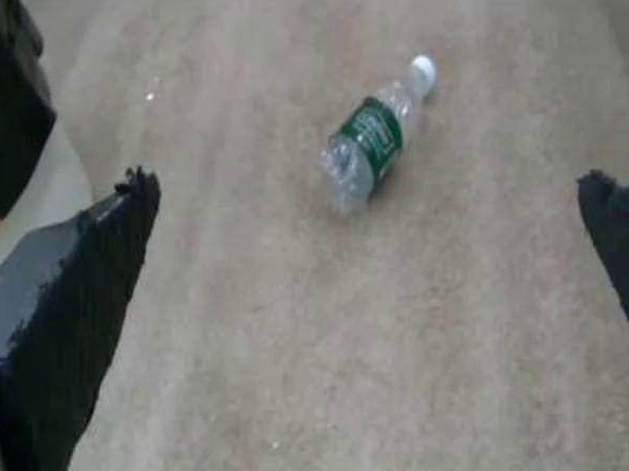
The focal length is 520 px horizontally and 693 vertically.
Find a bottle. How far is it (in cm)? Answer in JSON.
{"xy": [370, 140], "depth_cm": 51.9}
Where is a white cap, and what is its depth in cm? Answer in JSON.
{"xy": [423, 67], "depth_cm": 59.3}
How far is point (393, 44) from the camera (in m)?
0.683
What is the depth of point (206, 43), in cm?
78.5
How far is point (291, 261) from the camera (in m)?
0.539
